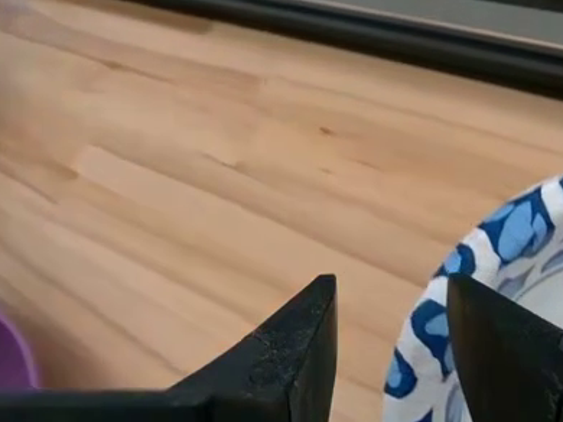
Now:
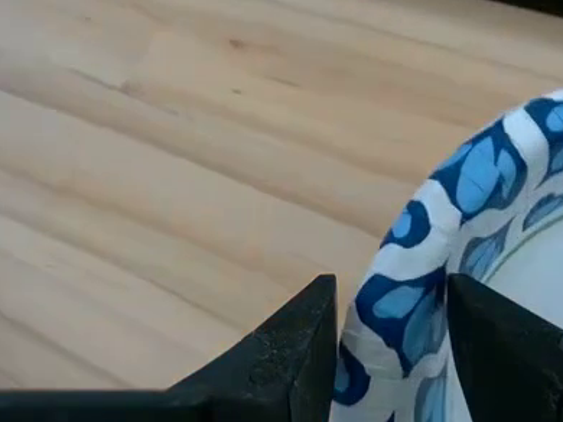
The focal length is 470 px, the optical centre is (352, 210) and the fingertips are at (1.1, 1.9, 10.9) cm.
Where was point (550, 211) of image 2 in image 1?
out of view
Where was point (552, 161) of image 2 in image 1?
out of view
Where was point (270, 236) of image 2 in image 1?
[350, 290]
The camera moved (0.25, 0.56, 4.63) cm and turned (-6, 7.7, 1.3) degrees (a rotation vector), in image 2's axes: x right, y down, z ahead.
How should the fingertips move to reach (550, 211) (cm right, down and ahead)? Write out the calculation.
Match in image 1: out of view, so can't triangulate
Depth by eye ≈ 13.5 cm
Right of the camera = (x - centre x) * depth / focal length = (550 - 352) * 13.5 / 470 = 5.7 cm
Down from the camera = (y - centre y) * depth / focal length = (211 - 210) * 13.5 / 470 = 0.0 cm
Offset = (right, down, depth) - fingertips = (5.7, 0.0, 13.5) - (1.1, 1.9, 10.9) = (4.6, -1.9, 2.6) cm
If I closed now, would that point be between the fingertips? no
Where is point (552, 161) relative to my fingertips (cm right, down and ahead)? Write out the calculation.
Match in image 1: out of view, so can't triangulate
Depth by eye ≈ 11.2 cm
Right of the camera = (x - centre x) * depth / focal length = (552 - 352) * 11.2 / 470 = 4.8 cm
Down from the camera = (y - centre y) * depth / focal length = (161 - 210) * 11.2 / 470 = -1.2 cm
Offset = (right, down, depth) - fingertips = (4.8, -1.2, 11.2) - (1.1, 1.9, 10.9) = (3.7, -3.1, 0.3) cm
If I closed now, would that point be between the fingertips? no
